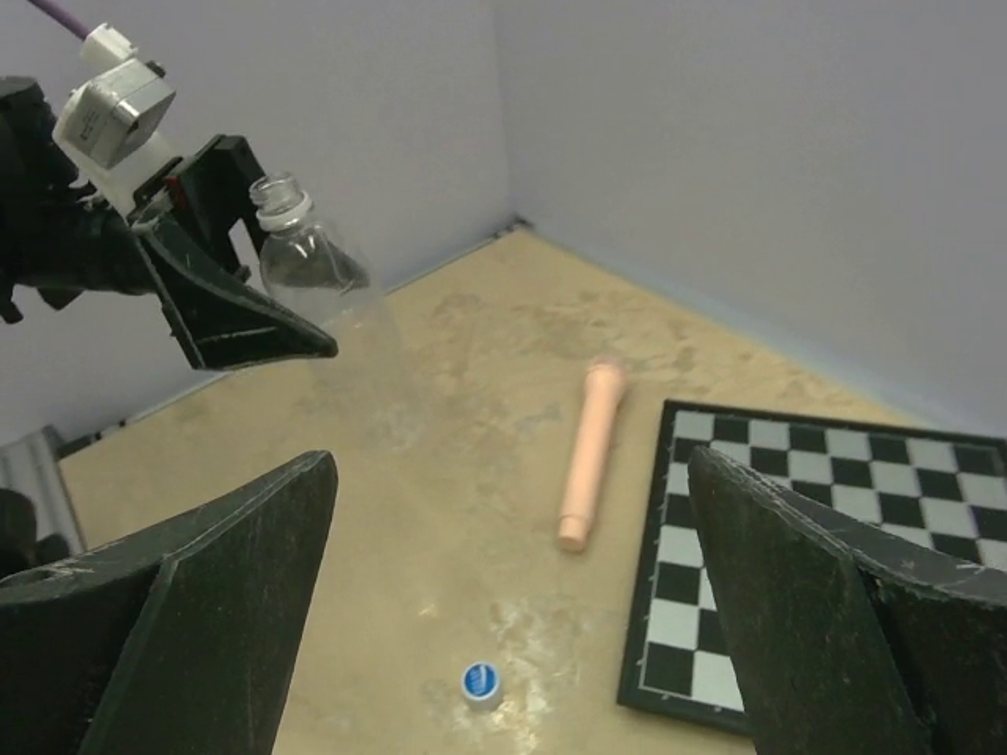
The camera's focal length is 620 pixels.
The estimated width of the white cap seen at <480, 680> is 0.03 m.
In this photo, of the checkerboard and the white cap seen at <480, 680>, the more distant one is the checkerboard.
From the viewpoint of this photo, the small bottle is 0.36 m away.
